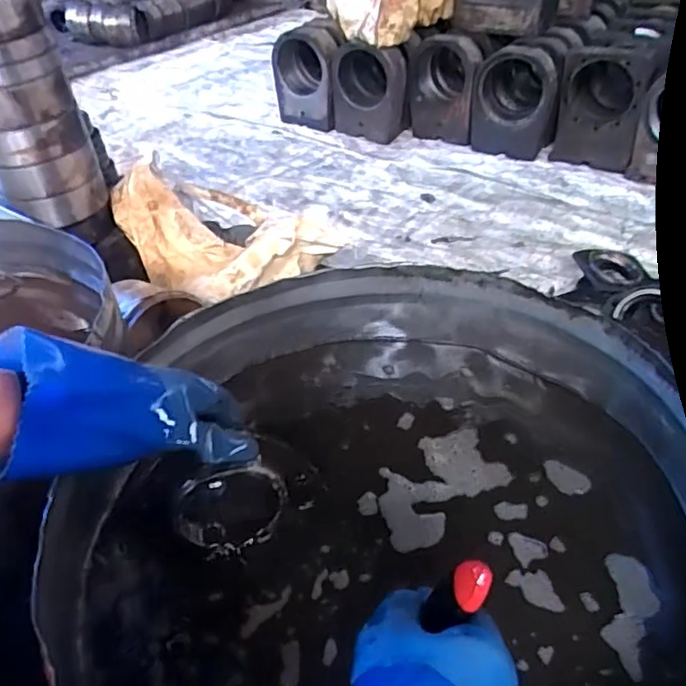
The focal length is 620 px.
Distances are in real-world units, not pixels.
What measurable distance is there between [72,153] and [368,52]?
791mm

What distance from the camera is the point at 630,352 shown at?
589 millimetres

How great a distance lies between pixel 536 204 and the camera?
1.39 metres

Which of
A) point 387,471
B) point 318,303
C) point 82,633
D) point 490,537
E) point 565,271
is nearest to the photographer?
point 82,633

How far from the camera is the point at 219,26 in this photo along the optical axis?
2.22 m

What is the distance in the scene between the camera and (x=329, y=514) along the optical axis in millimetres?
561

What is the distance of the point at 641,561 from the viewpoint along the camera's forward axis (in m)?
0.52

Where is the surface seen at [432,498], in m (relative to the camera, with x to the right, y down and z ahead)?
(0.083, 0.144, 0.572)

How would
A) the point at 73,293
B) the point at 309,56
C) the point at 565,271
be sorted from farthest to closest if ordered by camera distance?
the point at 309,56 → the point at 565,271 → the point at 73,293

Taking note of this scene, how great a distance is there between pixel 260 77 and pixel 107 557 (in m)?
1.73

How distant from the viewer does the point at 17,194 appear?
3.409ft

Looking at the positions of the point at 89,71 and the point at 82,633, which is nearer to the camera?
the point at 82,633

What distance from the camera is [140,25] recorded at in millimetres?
2216

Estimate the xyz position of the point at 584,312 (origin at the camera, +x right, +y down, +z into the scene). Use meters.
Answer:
(0.241, -0.030, 0.616)

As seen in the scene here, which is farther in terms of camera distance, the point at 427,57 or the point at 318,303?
the point at 427,57

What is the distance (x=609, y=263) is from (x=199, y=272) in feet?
2.52

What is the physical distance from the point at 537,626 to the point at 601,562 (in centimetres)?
8.1

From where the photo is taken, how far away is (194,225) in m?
1.08

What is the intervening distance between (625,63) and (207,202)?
965mm

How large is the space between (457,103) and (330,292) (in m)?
1.06

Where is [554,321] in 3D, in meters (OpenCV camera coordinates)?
(0.219, -0.023, 0.639)

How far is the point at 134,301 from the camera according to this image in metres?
0.89

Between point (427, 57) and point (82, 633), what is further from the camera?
point (427, 57)
